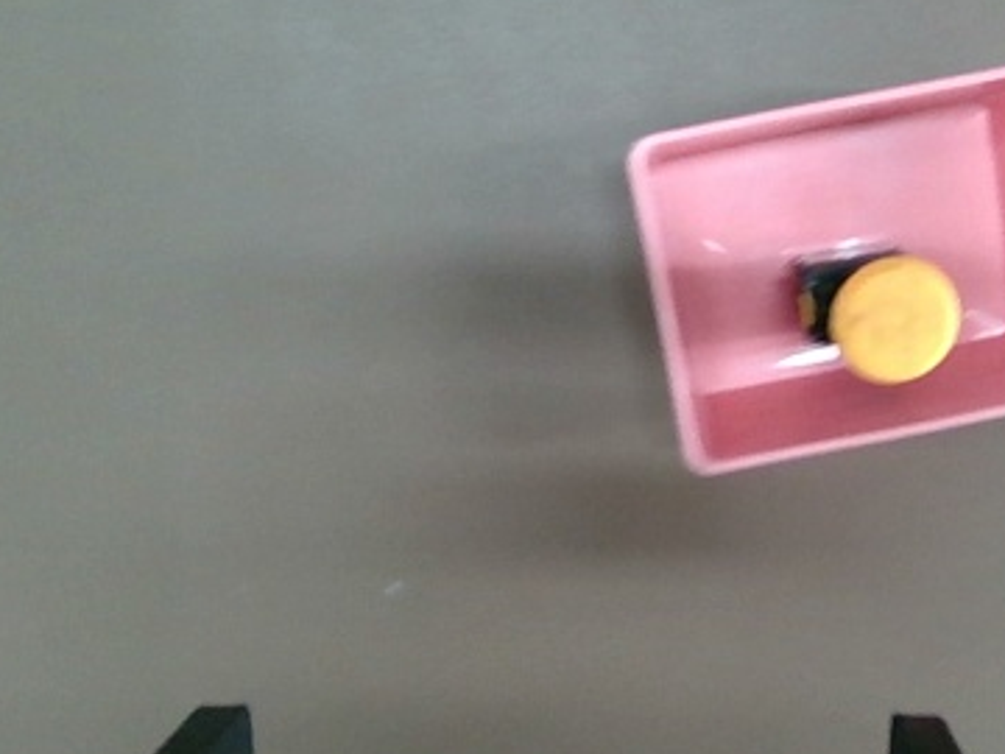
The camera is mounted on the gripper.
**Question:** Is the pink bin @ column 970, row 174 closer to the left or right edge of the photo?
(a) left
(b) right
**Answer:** b

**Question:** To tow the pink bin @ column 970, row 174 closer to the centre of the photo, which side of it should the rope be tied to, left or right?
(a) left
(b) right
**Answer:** a

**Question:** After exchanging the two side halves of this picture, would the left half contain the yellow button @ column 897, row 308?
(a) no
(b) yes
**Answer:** b

